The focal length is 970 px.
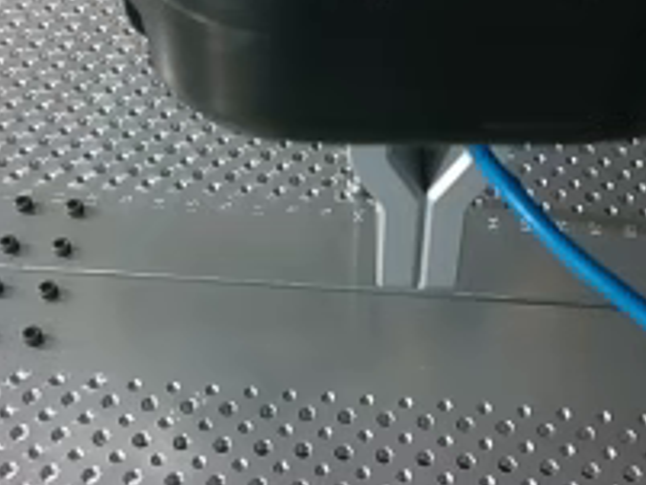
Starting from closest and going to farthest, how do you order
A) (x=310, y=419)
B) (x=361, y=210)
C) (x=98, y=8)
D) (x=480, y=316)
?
(x=310, y=419) < (x=480, y=316) < (x=361, y=210) < (x=98, y=8)

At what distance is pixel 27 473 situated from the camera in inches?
18.68

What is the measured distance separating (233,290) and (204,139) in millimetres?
120

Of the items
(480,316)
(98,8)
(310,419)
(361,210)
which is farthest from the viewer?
(98,8)

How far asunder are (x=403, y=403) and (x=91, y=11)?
37.6cm

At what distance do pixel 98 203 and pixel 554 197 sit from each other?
0.898ft

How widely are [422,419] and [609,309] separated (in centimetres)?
12.6

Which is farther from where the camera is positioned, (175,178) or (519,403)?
(175,178)

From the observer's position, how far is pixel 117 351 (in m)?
0.518

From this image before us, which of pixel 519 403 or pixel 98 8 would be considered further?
pixel 98 8

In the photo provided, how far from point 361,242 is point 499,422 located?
13.3 cm

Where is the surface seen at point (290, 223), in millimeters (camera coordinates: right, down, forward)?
(-19, -11, 573)

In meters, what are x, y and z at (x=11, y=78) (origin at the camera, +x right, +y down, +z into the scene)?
(-0.207, -0.109, 0.652)

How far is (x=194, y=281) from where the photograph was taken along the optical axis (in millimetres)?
547

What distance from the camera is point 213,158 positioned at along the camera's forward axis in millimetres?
606

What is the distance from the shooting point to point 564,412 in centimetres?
49.8

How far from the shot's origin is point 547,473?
480 millimetres

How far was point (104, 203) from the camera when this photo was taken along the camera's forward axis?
1.911 feet

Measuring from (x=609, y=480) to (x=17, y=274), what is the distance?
332mm

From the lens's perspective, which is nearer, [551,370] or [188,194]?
[551,370]

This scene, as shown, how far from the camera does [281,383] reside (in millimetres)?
505

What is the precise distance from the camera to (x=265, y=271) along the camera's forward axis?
55.2 cm

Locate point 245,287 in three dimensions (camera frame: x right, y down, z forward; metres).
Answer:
(-0.043, 0.025, 0.544)
